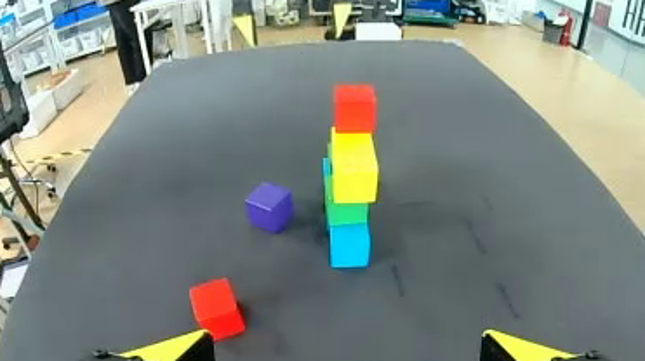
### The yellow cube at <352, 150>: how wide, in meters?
0.031 m

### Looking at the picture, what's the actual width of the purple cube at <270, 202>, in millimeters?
40 mm

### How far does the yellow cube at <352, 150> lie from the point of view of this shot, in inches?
10.5 in

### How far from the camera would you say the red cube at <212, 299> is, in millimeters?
235 mm

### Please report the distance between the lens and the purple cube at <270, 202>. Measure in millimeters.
312 mm

